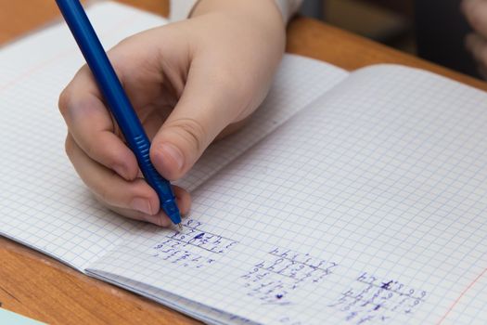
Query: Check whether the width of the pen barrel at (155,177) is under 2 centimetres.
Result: yes
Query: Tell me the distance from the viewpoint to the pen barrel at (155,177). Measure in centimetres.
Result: 52.2
